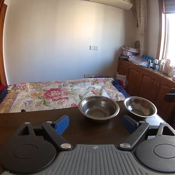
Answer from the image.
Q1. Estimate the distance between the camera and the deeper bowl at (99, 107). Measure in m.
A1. roughly 0.359 metres

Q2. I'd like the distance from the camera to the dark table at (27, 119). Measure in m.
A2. roughly 0.291 metres

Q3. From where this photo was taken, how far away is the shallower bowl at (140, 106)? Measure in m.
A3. roughly 0.360 metres

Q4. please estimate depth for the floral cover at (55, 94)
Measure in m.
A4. roughly 0.987 metres

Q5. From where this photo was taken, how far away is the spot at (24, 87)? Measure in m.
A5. roughly 1.053 metres

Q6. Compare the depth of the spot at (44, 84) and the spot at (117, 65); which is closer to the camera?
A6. the spot at (44, 84)

